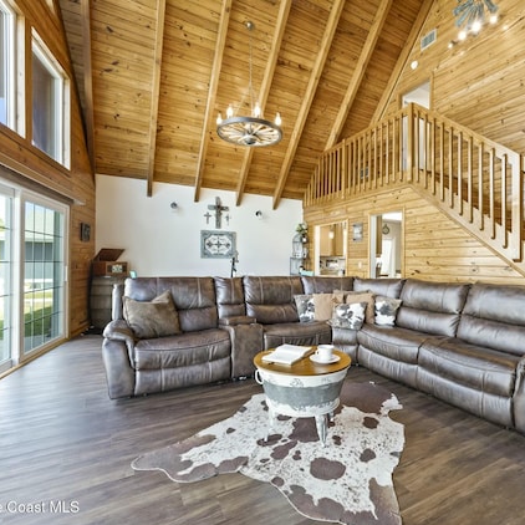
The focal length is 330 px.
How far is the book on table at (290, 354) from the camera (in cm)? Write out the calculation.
Edges: (262, 360), (312, 348)
Actual span ~ 38.2 cm
Span in pixels = sqrt((312 - 262)**2 + (360 - 348)**2) = 51 px
Depth = focal length * actual span / span in pixels = 330 * 38.2 / 51 = 247.2 cm
